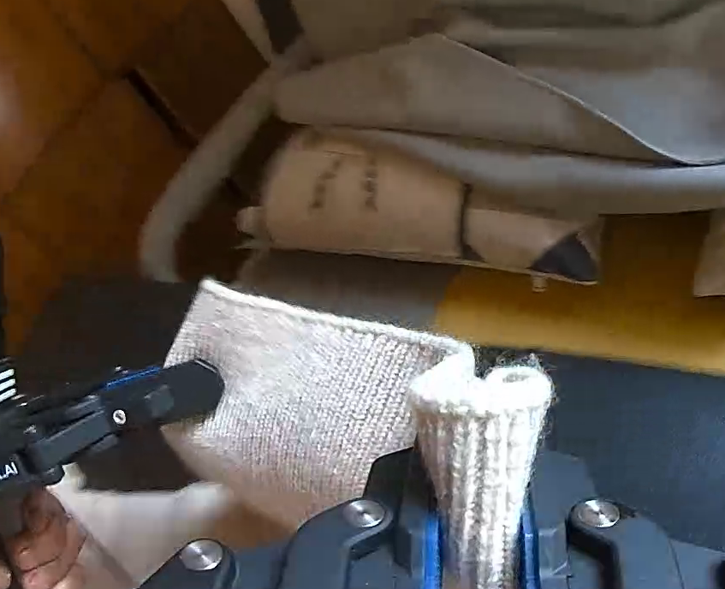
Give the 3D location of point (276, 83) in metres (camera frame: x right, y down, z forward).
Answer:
(-0.149, -0.332, 0.792)

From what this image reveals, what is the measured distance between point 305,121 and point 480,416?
663 millimetres

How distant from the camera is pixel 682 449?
0.529 ft

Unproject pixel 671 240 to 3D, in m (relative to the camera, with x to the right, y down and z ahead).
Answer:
(0.279, -0.048, 0.419)

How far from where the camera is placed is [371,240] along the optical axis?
55.1cm

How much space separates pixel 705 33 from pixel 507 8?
0.212 meters

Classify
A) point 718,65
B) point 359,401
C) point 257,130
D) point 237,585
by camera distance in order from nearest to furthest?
point 237,585 < point 359,401 < point 718,65 < point 257,130

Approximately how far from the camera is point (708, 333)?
354mm

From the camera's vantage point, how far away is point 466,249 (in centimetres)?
47.1

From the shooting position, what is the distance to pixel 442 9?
1.841ft

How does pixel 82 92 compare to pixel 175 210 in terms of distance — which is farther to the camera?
pixel 82 92

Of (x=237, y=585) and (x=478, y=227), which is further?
(x=478, y=227)

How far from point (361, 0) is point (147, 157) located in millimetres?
614

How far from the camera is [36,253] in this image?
930 mm

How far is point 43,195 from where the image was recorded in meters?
0.924

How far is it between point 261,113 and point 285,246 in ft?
0.861

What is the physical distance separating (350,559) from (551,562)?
3.0cm

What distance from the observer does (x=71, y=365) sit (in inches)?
21.36

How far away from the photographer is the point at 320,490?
171 millimetres

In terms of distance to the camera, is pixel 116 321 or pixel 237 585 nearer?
pixel 237 585

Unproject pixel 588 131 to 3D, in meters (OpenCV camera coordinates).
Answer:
(0.177, -0.131, 0.377)

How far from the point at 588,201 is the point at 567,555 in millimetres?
361

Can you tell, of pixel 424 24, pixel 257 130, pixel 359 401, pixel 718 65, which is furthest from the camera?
pixel 257 130
